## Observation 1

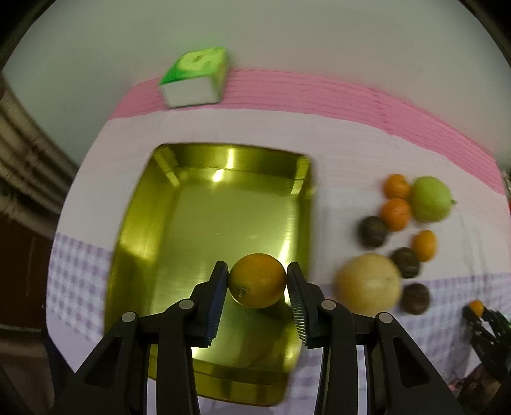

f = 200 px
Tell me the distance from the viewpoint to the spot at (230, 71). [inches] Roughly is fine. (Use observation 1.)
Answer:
13 inches
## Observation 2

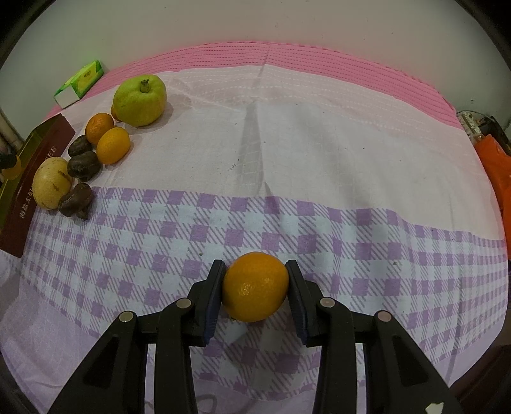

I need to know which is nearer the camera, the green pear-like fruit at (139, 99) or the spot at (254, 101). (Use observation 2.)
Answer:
The green pear-like fruit at (139, 99)
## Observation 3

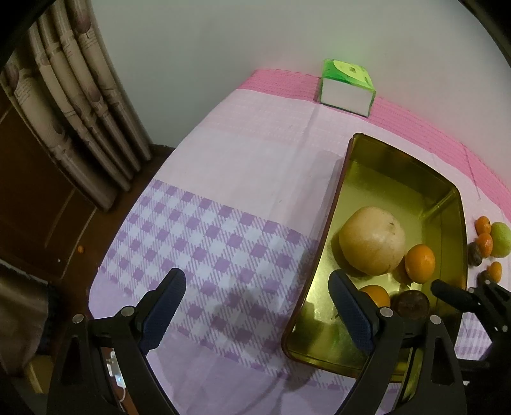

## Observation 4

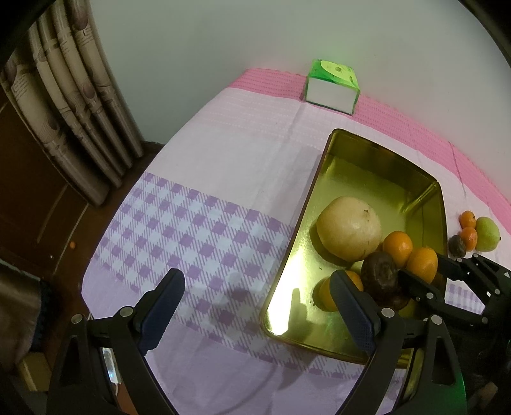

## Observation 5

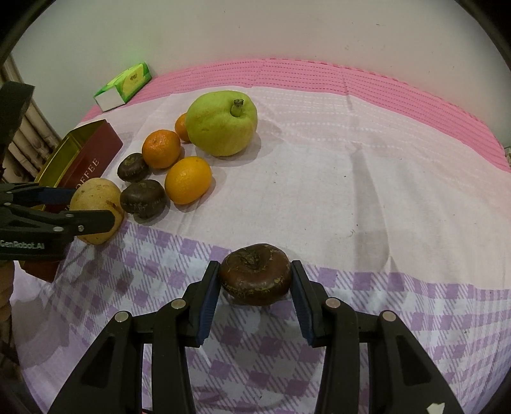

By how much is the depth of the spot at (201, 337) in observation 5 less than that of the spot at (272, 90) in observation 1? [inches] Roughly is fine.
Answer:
9 inches
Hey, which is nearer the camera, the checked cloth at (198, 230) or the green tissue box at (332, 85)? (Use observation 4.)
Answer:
The checked cloth
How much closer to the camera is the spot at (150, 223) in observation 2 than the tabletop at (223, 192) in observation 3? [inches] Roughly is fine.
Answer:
3 inches
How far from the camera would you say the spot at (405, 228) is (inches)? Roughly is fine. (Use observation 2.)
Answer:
5 inches
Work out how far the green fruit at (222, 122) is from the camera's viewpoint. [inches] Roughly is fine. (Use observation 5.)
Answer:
5 inches
